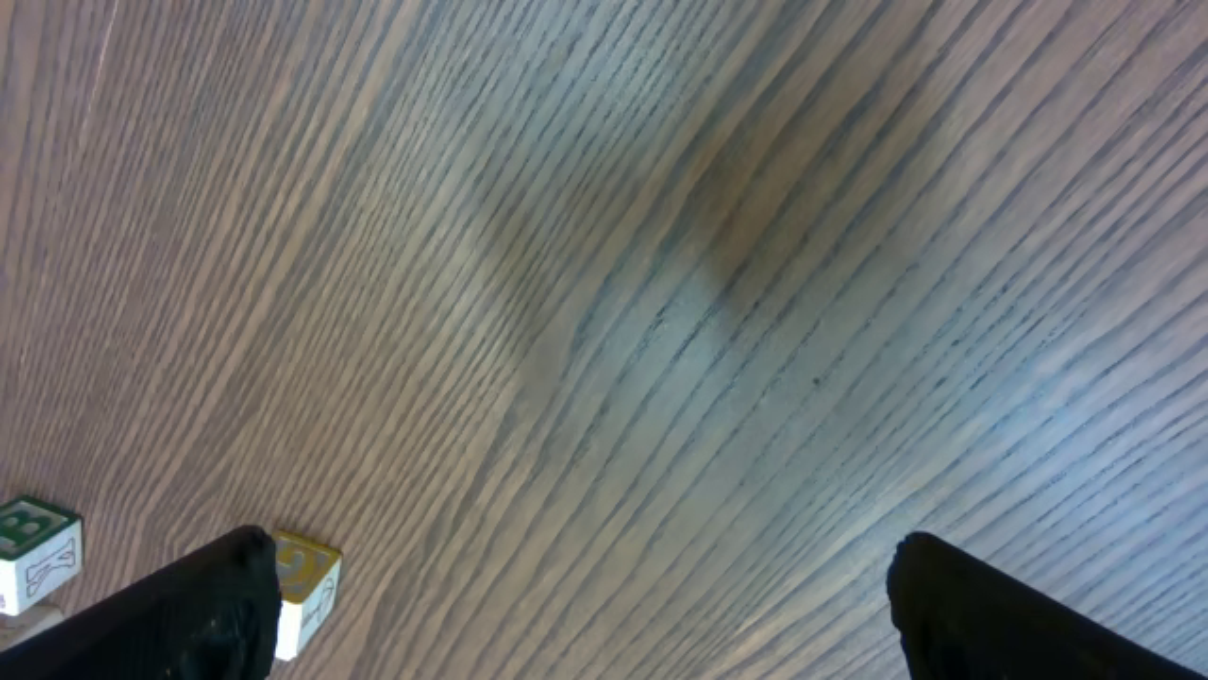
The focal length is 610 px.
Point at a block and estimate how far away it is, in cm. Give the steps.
Pixel: (40, 527)
Opposite edges: (41, 503), (41, 597)
Apparent size = 597 − 503 = 94 px
True size ≈ 4.0 cm
Distance from the camera = focal length × true size ÷ apparent size = 610 × 4.0 ÷ 94 = 26.0 cm
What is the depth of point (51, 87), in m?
0.20
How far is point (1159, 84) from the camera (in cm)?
15.3
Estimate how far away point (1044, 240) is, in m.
0.17
